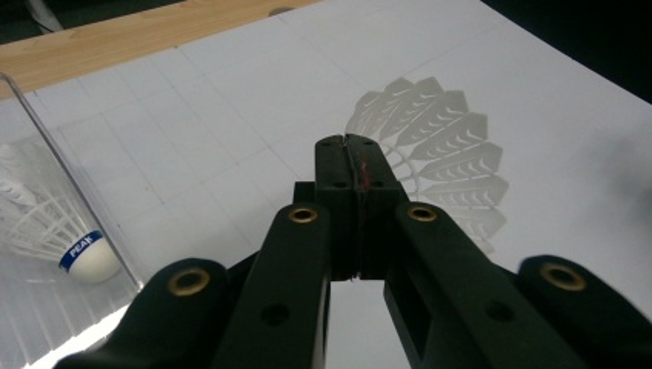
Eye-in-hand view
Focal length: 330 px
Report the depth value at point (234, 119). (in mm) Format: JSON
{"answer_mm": 283}
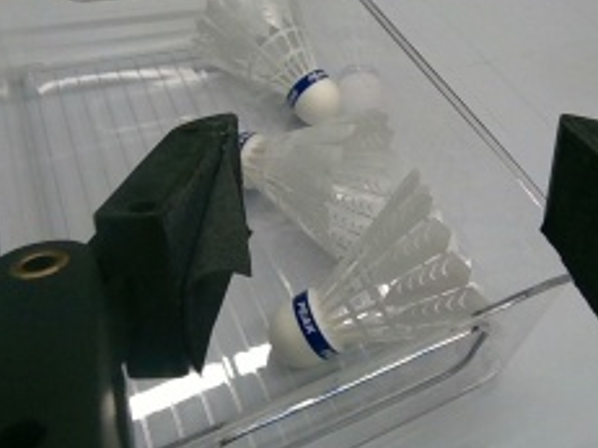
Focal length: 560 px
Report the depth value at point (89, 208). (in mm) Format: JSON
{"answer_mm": 263}
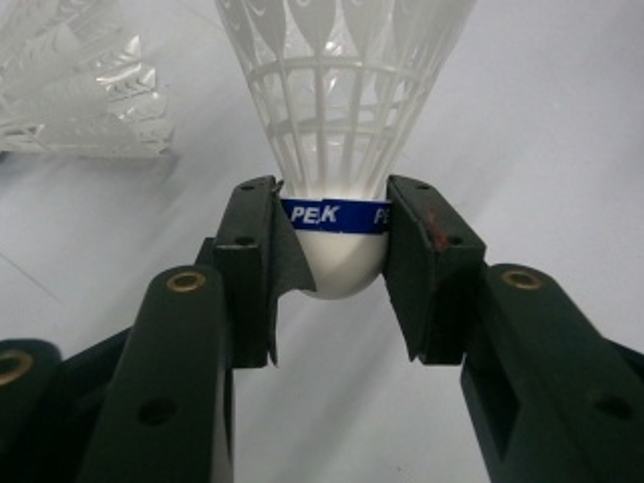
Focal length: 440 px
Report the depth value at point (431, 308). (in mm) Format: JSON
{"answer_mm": 81}
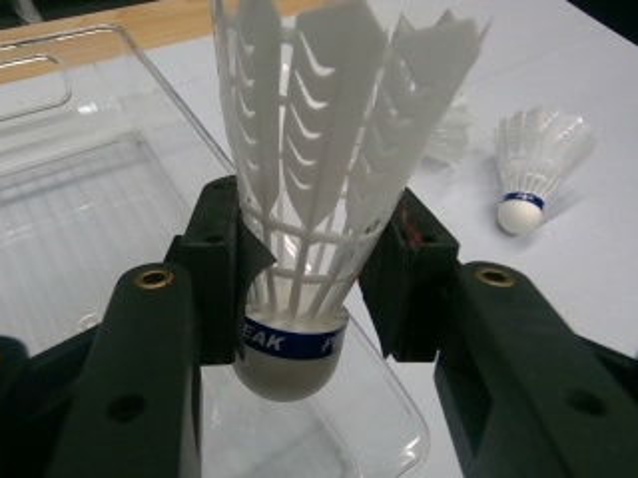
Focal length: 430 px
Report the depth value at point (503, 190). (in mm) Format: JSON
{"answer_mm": 304}
